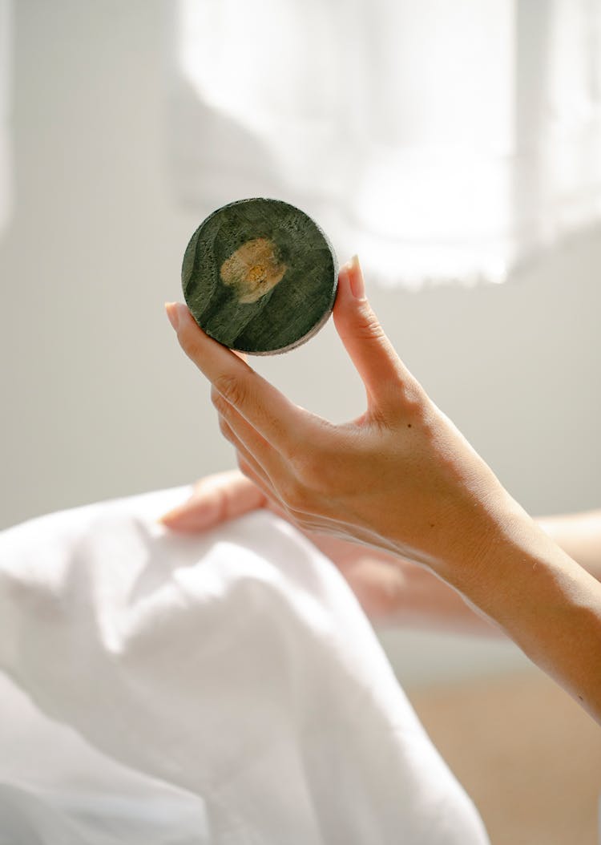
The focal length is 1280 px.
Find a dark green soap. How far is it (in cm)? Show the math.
Location: (259, 276)
Edge pixels: (202, 223), (318, 329)
Apparent size = √((318 − 202)² + (329 − 223)²) = 157 px
Real size ≈ 6.5 cm
Depth = focal length × real size / apparent size = 1280 × 6.5 / 157 = 53.0 cm
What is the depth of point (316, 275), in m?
0.526
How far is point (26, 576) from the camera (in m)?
0.613
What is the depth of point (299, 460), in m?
0.523
